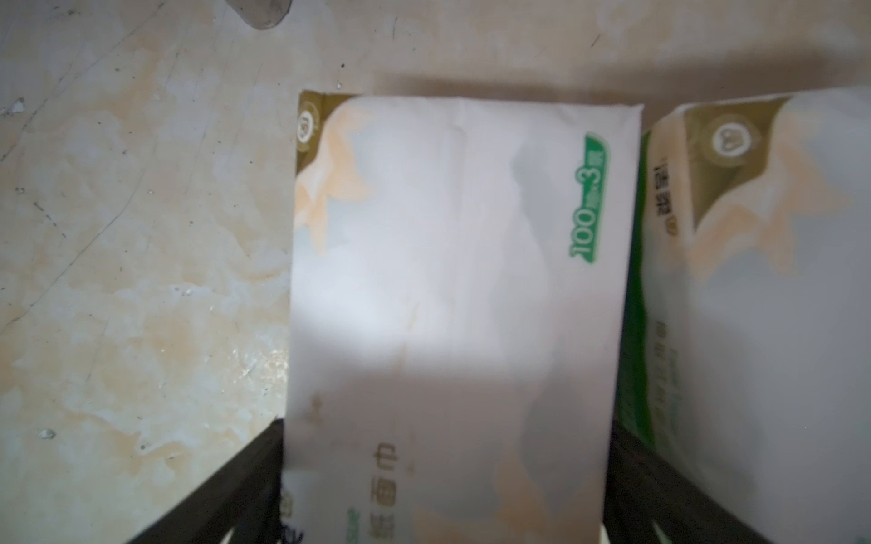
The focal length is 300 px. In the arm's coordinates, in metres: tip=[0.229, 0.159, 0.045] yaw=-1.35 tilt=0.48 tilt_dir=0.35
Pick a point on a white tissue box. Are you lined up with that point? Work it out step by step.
White tissue box: at (452, 264)
Going straight down, the gripper lands at: (446, 394)
Gap right in the picture ≈ 0.003 m
Gap up in the picture ≈ 0.052 m
Picture right, in the arm's axes = (cos(yaw), sin(yaw)) = (cos(-1.35), sin(-1.35)) = (0.219, -0.976)
Picture up, in the arm's axes = (-sin(yaw), cos(yaw)) = (0.976, 0.219)
Move = gap right * picture right + gap up * picture up = 0.003 * (0.219, -0.976) + 0.052 * (0.976, 0.219) = (0.051, 0.008) m
Goal = tip + move = (0.229, 0.159) + (0.051, 0.008) = (0.280, 0.167) m
Length of the move = sqrt(0.051^2 + 0.008^2) = 0.052 m
Lined up (within 0.02 m)? 0.052 >= 0.02, so no
